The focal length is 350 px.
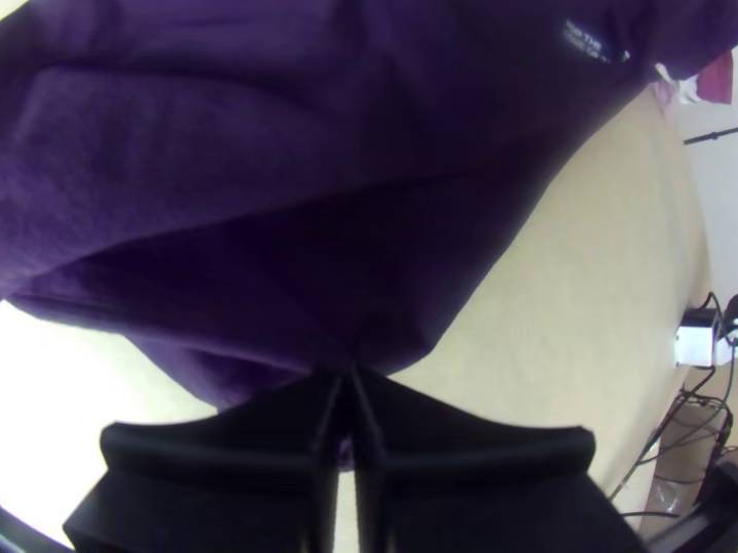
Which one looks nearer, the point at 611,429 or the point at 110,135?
the point at 110,135

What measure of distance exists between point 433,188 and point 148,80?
0.153 metres

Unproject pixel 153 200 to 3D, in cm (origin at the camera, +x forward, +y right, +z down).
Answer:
(12.4, -8.8, -3.2)

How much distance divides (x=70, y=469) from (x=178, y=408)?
7.3 cm

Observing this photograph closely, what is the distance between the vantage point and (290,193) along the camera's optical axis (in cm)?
15.0

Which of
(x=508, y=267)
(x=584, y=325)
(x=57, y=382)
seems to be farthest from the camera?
(x=584, y=325)

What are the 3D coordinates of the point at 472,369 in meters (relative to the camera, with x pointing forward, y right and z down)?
(0.186, 0.058, 0.051)

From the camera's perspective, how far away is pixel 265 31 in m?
0.144

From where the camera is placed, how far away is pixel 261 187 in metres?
0.145

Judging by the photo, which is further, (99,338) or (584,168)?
(584,168)

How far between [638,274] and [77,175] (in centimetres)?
43.1

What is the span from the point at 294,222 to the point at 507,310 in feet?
0.432

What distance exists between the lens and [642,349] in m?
0.281

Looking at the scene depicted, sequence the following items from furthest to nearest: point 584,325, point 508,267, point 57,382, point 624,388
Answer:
point 624,388, point 584,325, point 508,267, point 57,382

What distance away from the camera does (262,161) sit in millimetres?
144

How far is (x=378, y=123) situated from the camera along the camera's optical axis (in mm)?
166

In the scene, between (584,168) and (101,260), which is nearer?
(101,260)

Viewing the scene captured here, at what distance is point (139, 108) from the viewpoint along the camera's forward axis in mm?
123

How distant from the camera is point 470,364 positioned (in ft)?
0.609

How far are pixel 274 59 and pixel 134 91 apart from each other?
71mm

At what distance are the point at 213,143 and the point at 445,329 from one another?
0.143 m

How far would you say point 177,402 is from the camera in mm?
128

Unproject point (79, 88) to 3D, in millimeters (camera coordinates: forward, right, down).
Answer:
(111, -140, -95)
